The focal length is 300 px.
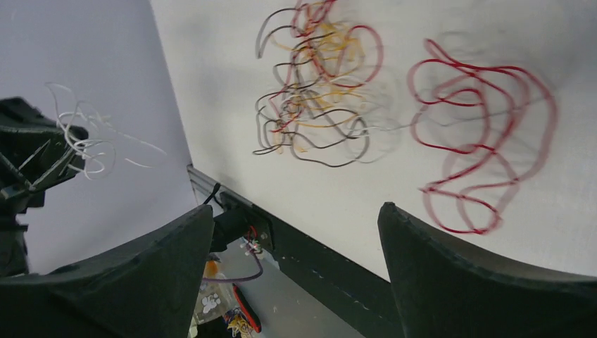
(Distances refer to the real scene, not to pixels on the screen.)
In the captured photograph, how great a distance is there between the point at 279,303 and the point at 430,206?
49.4 centimetres

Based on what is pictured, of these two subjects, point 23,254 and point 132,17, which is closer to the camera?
point 23,254

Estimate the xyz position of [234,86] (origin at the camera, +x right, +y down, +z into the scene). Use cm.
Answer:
(-10.4, -13.4, 48.9)

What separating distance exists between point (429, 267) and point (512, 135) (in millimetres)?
177

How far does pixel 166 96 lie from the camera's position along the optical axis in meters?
0.771

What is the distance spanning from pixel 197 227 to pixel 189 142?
2.238 ft

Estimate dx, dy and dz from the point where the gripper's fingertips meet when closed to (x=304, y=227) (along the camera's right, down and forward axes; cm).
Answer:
(1.1, 7.5, 32.8)

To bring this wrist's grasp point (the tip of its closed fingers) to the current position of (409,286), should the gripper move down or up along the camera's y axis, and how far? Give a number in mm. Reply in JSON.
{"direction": "down", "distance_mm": 24}

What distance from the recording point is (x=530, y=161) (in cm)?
21.2

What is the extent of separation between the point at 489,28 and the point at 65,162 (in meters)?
0.399

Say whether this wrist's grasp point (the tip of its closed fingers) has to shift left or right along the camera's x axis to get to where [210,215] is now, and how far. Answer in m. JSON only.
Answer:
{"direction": "left", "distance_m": 0.039}

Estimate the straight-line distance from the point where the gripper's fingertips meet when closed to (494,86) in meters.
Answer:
0.172

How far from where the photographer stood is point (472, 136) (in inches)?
9.32

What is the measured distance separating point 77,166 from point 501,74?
0.415 metres

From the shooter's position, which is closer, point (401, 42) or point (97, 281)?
point (97, 281)

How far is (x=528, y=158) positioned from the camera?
213 millimetres

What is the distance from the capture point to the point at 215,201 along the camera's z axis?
0.721 m

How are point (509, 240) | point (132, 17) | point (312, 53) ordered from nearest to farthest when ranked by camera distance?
point (509, 240), point (312, 53), point (132, 17)

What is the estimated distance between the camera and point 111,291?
0.218 feet

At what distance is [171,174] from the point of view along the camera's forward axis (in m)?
0.844

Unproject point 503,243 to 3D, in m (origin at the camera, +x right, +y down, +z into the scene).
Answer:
(0.169, 0.061, 0.246)

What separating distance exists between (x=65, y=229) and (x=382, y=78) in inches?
31.76

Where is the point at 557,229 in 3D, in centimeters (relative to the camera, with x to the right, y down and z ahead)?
(18.6, 4.3, 21.3)

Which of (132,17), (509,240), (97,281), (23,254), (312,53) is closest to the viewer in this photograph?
(97,281)

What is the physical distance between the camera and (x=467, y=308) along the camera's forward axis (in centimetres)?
7.1

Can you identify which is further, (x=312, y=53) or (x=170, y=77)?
(x=170, y=77)

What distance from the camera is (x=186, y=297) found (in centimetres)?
11.0
